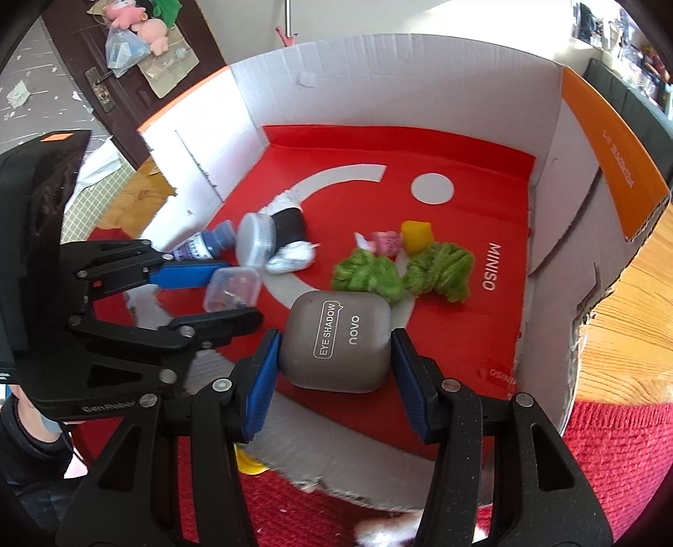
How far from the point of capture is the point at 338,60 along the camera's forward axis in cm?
15.4

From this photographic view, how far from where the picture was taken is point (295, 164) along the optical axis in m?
0.233

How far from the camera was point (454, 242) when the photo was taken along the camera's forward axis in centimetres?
15.5

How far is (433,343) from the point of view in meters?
0.125

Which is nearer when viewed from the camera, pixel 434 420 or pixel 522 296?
pixel 434 420

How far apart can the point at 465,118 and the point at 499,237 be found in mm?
89

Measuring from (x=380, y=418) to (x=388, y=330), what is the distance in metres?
0.045

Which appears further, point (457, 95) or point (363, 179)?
point (363, 179)

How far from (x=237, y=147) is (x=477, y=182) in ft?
0.740

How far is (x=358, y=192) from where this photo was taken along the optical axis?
0.196m

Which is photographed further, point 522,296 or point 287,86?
point 287,86

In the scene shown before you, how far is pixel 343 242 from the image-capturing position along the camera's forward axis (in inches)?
6.92

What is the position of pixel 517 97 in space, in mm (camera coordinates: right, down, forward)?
(120, -113, 111)

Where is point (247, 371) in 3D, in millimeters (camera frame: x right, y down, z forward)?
(-31, 37, 83)

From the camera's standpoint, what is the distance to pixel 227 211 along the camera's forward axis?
22.5cm

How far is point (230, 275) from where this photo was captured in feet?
0.513

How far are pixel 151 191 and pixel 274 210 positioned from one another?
0.976 ft

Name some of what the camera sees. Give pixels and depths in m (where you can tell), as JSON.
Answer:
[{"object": "grey eye shadow case", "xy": [337, 341], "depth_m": 0.105}, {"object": "clear box", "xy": [231, 290]}]
